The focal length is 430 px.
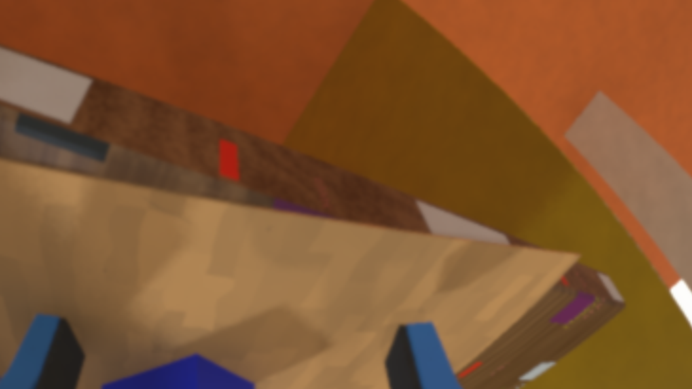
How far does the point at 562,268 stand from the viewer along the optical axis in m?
0.162

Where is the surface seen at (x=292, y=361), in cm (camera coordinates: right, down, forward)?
(-1.9, 6.5, 15.8)

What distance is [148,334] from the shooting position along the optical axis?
128 mm

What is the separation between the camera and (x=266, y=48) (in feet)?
3.272

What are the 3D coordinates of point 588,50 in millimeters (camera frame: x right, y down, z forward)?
(819, -452, 1235)

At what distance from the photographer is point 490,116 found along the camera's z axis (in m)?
0.590

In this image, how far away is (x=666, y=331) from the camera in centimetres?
31.8

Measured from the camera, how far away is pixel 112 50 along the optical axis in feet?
2.912

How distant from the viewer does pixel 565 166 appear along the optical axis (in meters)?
0.468

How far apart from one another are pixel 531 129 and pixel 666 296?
0.271m

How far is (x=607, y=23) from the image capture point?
118.1 cm

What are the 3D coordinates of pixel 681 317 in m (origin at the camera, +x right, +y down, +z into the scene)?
(0.313, 0.115, 0.309)

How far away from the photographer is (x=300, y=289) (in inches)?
4.98
